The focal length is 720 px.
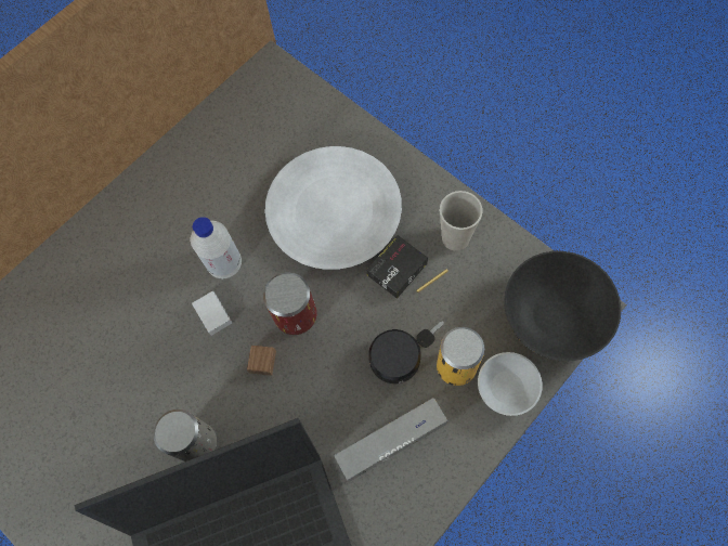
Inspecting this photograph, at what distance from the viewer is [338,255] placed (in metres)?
1.25

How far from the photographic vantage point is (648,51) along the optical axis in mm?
2399

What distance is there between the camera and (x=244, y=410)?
3.858 ft

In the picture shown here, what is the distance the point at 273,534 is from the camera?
1.09 metres

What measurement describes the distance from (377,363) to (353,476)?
180 mm

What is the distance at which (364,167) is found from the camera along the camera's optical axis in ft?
4.30

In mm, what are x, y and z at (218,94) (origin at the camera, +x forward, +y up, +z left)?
(1399, 346, 282)

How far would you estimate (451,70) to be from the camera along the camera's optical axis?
240.4 cm

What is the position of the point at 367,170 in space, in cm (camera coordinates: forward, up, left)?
(131.0, 18.7, -0.7)

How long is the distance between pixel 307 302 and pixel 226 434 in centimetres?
25.5

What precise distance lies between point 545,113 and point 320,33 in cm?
81.9

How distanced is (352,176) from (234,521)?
62.3 centimetres

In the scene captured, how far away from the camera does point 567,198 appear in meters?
2.21

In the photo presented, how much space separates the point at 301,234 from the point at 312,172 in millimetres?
123

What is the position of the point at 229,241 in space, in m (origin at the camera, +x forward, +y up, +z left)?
(1.177, 0.052, 0.220)

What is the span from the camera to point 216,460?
97.2 centimetres

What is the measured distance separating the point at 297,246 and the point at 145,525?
19.96 inches

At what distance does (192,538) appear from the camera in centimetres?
109.6
